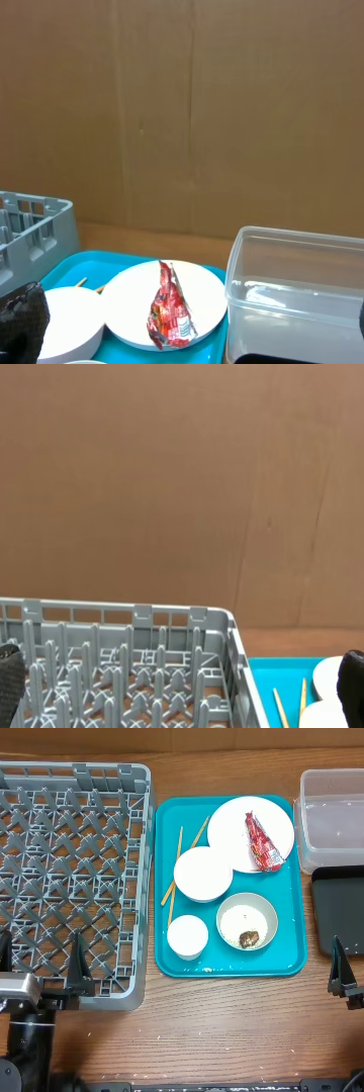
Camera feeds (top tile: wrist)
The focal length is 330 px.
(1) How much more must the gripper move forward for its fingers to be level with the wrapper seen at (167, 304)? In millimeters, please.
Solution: about 261 mm
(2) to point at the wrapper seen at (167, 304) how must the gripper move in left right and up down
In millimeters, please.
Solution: left by 49 mm and down by 265 mm
